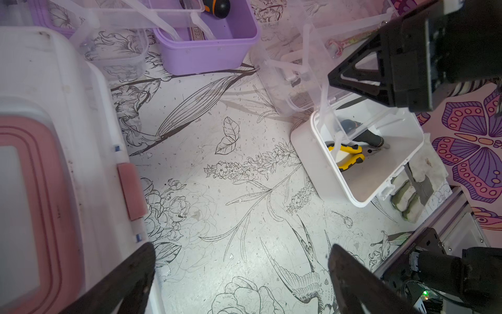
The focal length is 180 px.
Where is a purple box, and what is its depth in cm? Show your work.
Position in the image: (189, 57)
Opposite edges: (163, 60), (257, 25)
Size in pixels = sqrt((257 - 163)**2 + (60 - 25)**2) = 100 px
Physical size ~ 15.4 cm
Depth = focal length * physical size / size in pixels = 180 * 15.4 / 100 = 27.7 cm
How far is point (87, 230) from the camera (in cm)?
11.1
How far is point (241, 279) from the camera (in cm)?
25.6
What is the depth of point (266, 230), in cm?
28.5
